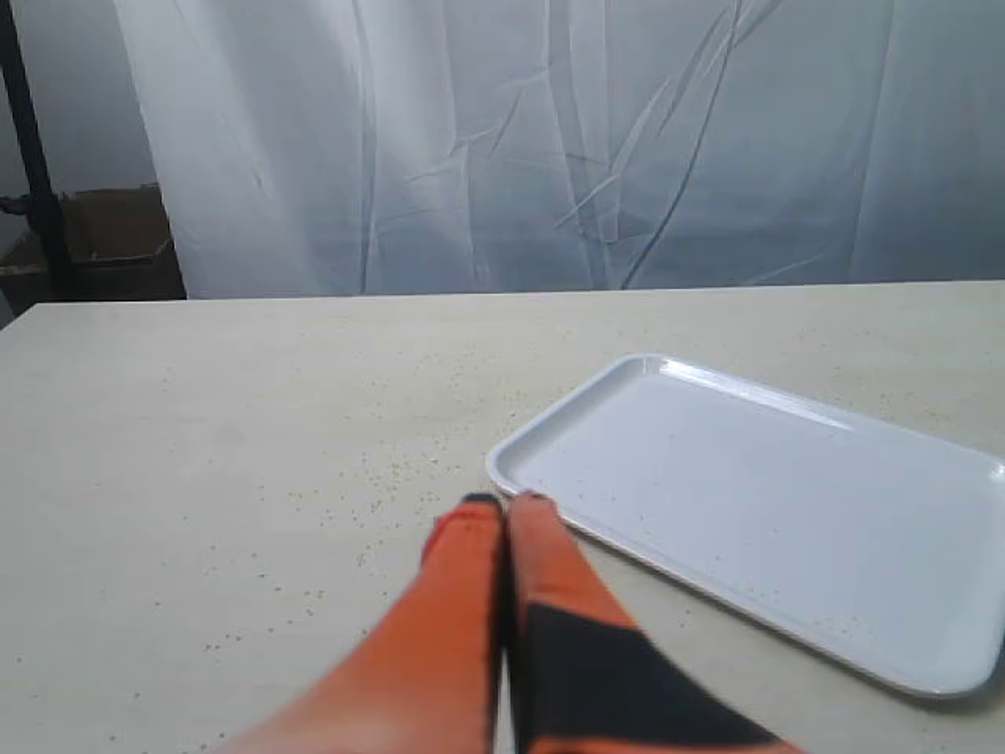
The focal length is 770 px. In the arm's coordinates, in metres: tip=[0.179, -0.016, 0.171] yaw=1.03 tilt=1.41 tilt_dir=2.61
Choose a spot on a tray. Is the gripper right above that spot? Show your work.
Tray: at (787, 503)
Where the gripper would land: below the picture
Gap right in the picture ~ 0.151 m
Gap up in the picture ~ 0.236 m
Picture right, in the arm's axes = (cos(yaw), sin(yaw)) = (cos(1.03), sin(1.03)) = (0.515, 0.857)
Picture up, in the arm's axes = (-sin(yaw), cos(yaw)) = (-0.857, 0.515)
Move = gap right * picture right + gap up * picture up = 0.151 * (0.515, 0.857) + 0.236 * (-0.857, 0.515) = (-0.124, 0.251) m
New position = tip + move = (0.179, -0.016) + (-0.124, 0.251) = (0.055, 0.235) m
Length of the move = sqrt((-0.124)**2 + 0.251**2) = 0.280 m
Lined up (within 0.02 m)? 0.280 >= 0.02, so no
